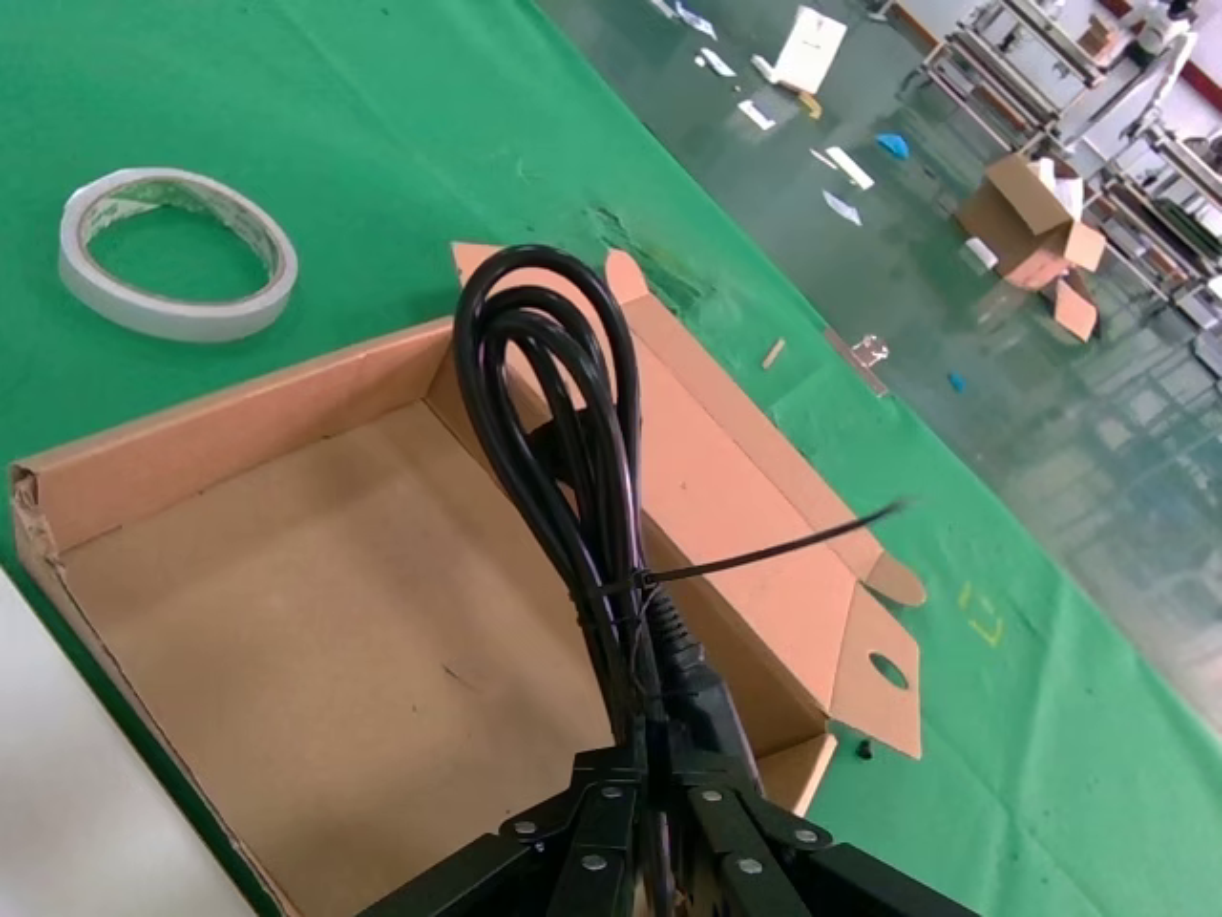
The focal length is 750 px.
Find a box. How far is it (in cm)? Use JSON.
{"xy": [1016, 214], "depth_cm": 371.6}
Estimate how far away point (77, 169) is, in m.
0.34
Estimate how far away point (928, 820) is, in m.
0.38
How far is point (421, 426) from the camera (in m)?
0.35
